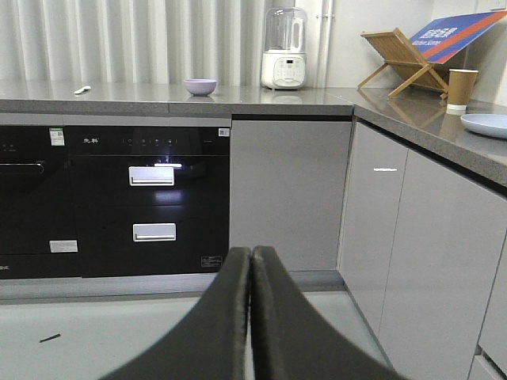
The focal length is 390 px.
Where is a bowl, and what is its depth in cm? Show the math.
Position in the image: (201, 87)
Opposite edges: (185, 87), (215, 87)
Span in pixels = 215 - 185 = 30 px
Actual span: about 11.5 cm
Distance from the camera = focal length * actual span / span in pixels = 390 * 11.5 / 30 = 149.5 cm
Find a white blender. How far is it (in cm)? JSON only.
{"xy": [283, 57], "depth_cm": 181.0}
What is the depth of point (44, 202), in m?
1.489
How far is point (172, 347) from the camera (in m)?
0.067
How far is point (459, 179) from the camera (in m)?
0.865
